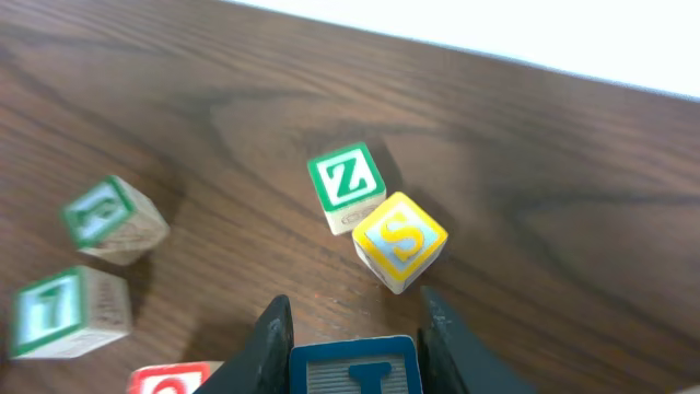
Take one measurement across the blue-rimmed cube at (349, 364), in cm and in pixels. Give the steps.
Real span: about 2.7 cm
Edge pixels: (290, 364), (417, 364)
Span in the image = 417 - 290 = 127 px
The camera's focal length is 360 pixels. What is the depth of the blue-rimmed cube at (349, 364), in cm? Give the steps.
Depth = focal length * real span / span in the image = 360 * 2.7 / 127 = 7.7 cm
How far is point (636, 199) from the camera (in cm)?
17.8
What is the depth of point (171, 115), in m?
0.23
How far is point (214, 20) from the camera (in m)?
0.27
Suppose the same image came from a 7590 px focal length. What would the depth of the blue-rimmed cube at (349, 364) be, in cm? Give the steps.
Depth = focal length * real span / span in the image = 7590 * 2.7 / 127 = 161.4 cm
